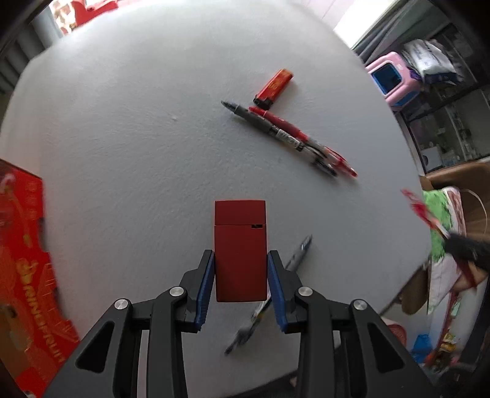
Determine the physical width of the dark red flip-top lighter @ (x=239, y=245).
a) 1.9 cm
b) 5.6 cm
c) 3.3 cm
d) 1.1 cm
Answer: c
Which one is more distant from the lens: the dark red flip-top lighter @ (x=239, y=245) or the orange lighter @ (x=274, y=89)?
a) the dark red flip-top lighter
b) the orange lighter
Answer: b
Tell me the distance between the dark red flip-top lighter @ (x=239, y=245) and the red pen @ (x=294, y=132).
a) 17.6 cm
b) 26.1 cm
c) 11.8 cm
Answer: c
